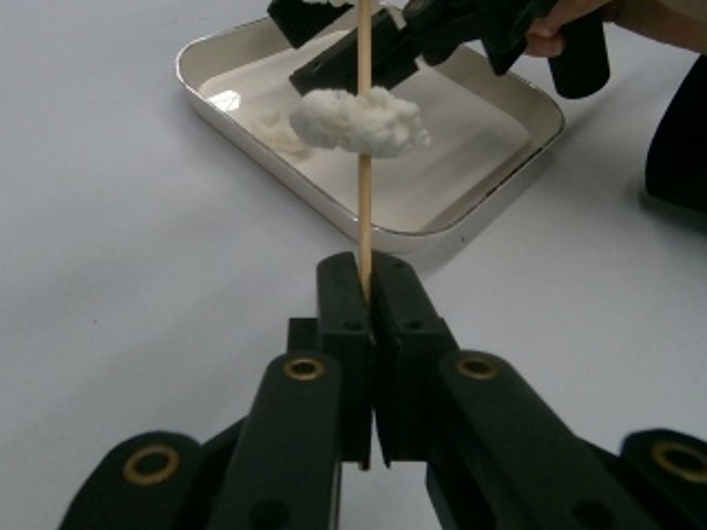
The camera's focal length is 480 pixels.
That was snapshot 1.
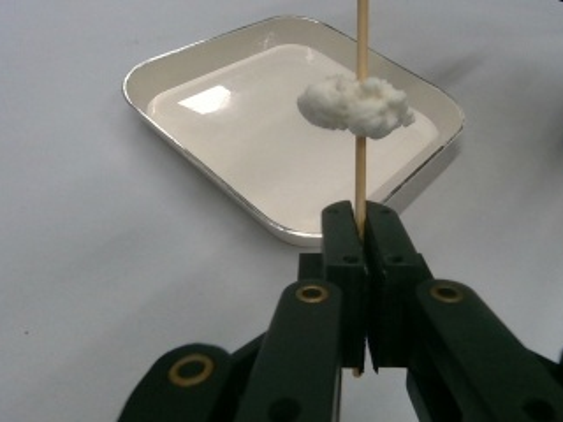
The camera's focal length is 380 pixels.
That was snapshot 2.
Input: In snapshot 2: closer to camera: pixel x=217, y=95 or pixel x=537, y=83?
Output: pixel x=217, y=95
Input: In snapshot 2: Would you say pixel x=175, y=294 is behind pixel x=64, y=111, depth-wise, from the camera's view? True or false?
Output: false
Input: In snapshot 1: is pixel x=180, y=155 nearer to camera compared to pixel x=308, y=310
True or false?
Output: false
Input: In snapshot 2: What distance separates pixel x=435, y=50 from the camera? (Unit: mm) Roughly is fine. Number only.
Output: 299
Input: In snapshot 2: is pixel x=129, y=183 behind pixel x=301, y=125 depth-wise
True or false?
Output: false
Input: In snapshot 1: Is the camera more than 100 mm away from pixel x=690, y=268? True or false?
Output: true
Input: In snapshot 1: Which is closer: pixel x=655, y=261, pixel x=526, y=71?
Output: pixel x=655, y=261
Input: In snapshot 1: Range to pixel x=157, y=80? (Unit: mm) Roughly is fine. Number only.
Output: 224
